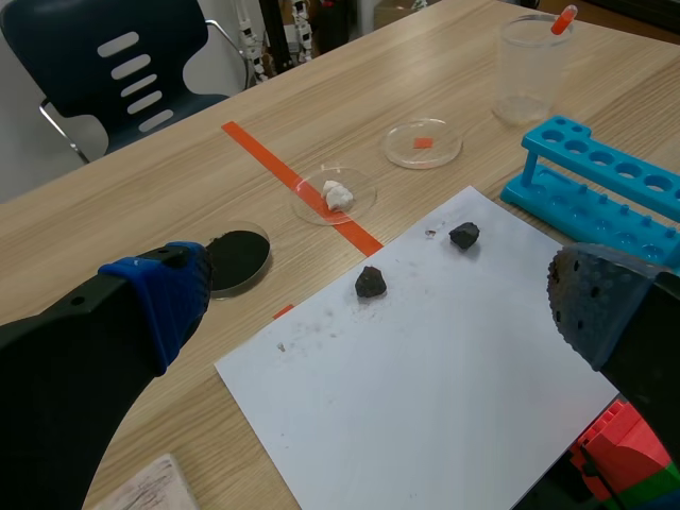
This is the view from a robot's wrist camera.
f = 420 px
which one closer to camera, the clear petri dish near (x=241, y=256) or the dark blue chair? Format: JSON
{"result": "clear petri dish"}
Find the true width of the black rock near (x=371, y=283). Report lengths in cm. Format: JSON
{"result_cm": 2.3}
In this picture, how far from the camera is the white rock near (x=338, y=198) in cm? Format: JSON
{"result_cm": 42.8}
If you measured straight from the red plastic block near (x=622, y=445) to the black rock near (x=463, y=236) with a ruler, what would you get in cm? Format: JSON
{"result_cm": 19.4}
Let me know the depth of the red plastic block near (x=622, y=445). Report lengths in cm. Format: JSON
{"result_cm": 23.6}
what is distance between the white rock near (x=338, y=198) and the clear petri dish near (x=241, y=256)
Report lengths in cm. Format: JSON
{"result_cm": 11.3}
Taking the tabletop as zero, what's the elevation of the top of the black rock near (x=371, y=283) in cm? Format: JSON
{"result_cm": 1.8}
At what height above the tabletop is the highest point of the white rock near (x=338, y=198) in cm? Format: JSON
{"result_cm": 1.6}
